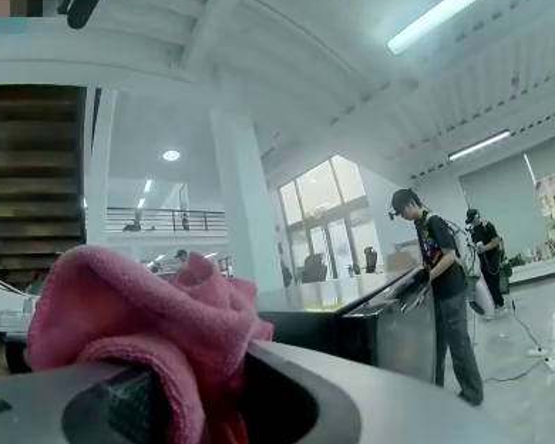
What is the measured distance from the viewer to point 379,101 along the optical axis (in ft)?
7.680

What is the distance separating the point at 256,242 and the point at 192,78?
4.329 ft

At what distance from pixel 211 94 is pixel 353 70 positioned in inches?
56.85

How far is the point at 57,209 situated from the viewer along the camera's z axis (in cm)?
144.8

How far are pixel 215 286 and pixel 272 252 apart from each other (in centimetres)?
128.6

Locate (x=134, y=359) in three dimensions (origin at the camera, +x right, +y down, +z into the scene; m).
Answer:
(-0.049, 0.051, 0.058)

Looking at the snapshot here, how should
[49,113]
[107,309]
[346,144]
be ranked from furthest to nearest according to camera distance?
1. [346,144]
2. [49,113]
3. [107,309]

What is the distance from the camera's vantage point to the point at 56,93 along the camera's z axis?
0.959m

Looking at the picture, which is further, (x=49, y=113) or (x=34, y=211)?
(x=34, y=211)

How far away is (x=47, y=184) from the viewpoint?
4.182 ft

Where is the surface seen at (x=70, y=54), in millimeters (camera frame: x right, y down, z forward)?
(-1199, -1142, 764)

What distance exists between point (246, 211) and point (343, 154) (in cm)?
236.5

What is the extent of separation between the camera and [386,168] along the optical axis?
4171 millimetres

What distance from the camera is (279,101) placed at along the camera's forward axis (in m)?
2.105

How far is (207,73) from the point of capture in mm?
1560

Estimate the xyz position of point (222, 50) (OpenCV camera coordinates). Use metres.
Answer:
(-0.350, -1.402, 1.475)

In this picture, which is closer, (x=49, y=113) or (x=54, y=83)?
(x=54, y=83)

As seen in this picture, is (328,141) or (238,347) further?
(328,141)

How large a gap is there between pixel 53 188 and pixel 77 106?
0.857m

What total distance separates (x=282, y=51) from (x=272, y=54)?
0.290ft

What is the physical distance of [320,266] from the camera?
8.598 ft

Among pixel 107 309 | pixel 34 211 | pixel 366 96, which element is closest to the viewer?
pixel 107 309

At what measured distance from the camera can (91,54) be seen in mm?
873
